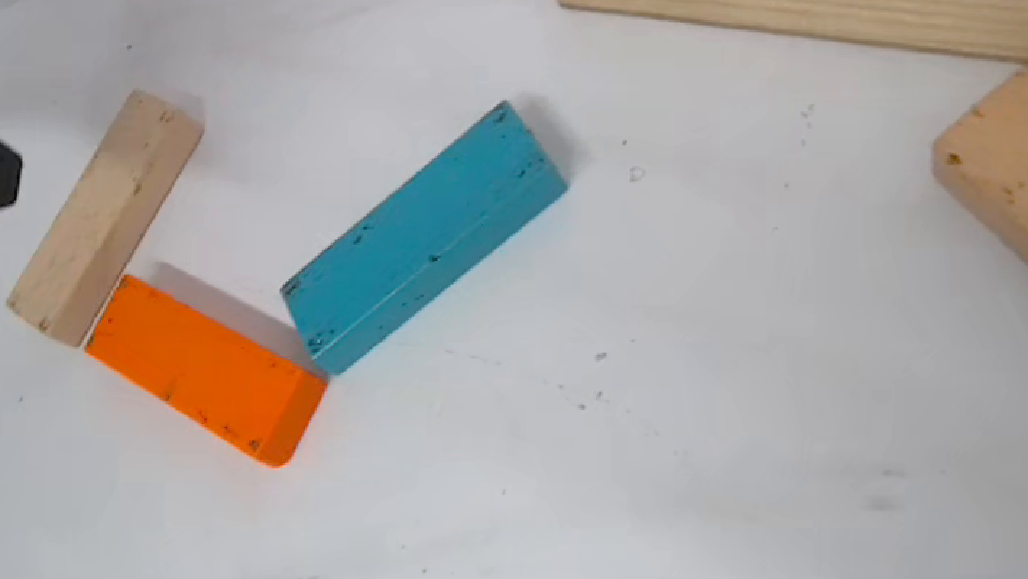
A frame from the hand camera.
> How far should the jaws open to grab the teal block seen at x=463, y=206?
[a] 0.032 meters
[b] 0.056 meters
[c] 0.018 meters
[a] 0.032 meters
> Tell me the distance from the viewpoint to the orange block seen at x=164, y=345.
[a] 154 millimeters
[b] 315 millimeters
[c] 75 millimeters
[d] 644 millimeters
[b] 315 millimeters
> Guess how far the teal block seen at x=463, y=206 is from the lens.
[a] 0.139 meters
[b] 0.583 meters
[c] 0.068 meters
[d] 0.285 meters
[d] 0.285 meters
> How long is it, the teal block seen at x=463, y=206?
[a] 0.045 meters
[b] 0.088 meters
[b] 0.088 meters
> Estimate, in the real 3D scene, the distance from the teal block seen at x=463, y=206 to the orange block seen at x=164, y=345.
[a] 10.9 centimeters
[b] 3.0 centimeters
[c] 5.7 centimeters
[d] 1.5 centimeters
[a] 10.9 centimeters
